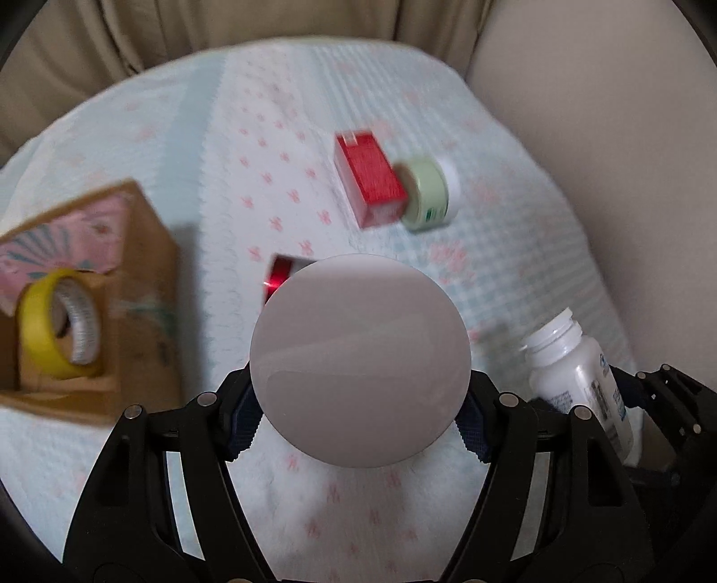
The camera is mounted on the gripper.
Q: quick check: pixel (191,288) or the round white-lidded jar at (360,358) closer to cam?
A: the round white-lidded jar at (360,358)
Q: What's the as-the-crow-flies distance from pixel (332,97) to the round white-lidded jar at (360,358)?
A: 39.3 cm
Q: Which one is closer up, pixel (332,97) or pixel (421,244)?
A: pixel (421,244)
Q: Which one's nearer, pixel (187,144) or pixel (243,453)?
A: pixel (243,453)
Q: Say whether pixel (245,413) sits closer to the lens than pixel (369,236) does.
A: yes
